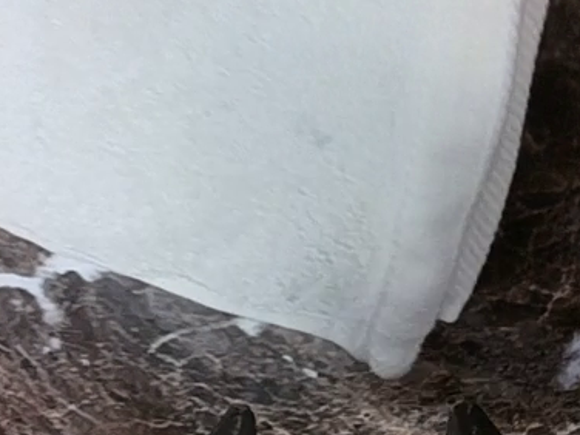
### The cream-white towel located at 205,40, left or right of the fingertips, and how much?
left: 1.3 inches

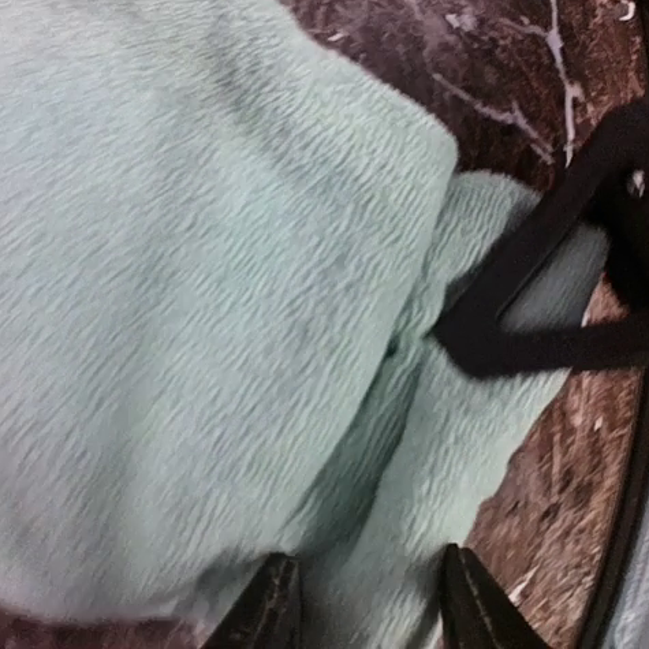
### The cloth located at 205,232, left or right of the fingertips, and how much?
left: 1.2 inches

